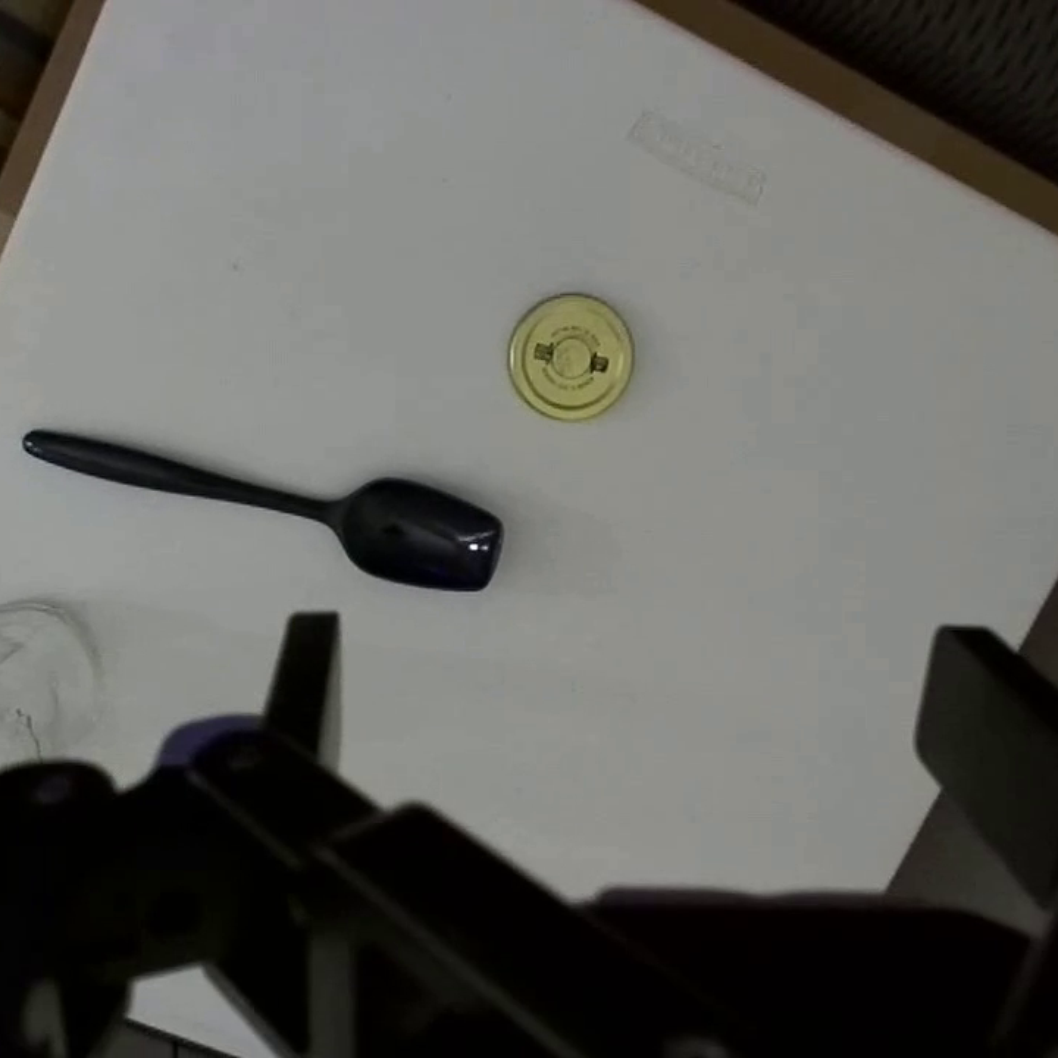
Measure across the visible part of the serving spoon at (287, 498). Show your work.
Real size ~ 24.2 cm
Edges: (48, 430), (498, 559)
Apparent size = sqrt((498 - 48)**2 + (559 - 430)**2) = 468 px
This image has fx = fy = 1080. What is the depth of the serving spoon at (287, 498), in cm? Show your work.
Depth = focal length * real size / apparent size = 1080 * 24.2 / 468 = 55.8 cm
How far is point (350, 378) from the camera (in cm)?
56.7
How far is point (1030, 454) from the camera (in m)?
0.61
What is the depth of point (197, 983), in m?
0.63
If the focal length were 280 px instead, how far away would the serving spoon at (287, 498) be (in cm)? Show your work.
Depth = focal length * real size / apparent size = 280 * 24.2 / 468 = 14.5 cm
